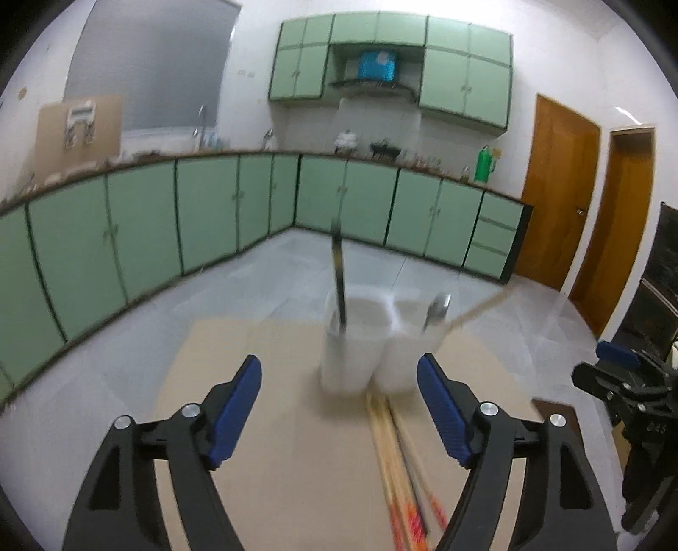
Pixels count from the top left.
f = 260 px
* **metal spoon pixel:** x=437, y=312
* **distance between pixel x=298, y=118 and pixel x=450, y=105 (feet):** 5.6
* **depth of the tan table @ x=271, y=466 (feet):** 0.7
